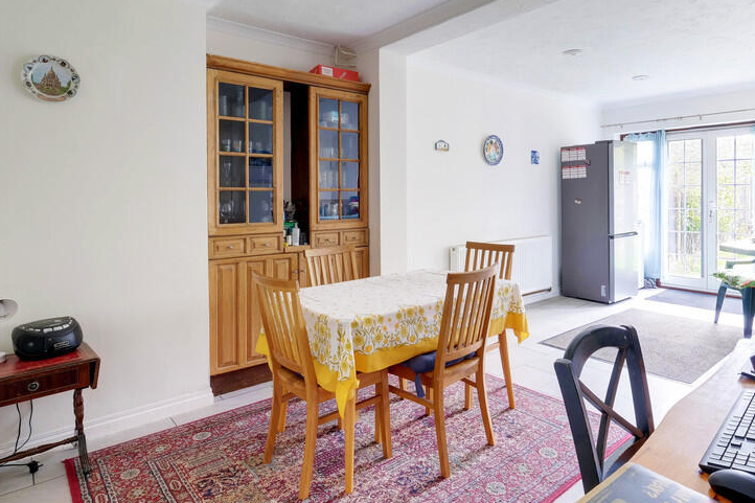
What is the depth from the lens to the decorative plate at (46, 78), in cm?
217.1
